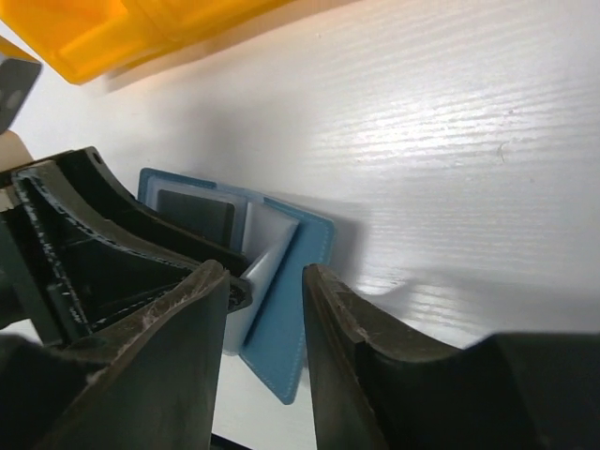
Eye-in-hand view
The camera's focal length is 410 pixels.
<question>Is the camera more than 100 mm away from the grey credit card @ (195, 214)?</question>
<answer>yes</answer>
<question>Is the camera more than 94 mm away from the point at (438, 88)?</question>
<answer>yes</answer>
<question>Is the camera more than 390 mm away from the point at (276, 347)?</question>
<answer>no</answer>
